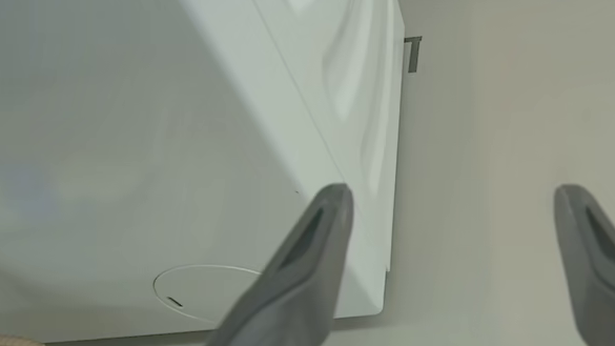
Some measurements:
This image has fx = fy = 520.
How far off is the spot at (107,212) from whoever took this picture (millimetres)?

322 millimetres

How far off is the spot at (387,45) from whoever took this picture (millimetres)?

566 millimetres

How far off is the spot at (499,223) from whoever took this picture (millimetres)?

440 millimetres

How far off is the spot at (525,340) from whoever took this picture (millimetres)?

359 millimetres

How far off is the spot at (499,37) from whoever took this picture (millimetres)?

633 millimetres

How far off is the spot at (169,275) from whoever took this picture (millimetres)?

368 millimetres

